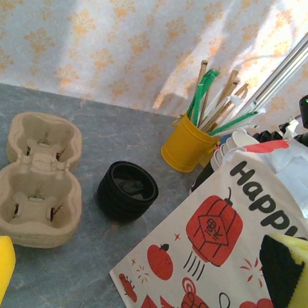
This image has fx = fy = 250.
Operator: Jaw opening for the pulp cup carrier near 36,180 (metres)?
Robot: 0.102 metres.
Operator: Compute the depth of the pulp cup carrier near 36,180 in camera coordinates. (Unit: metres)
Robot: 0.336 metres.
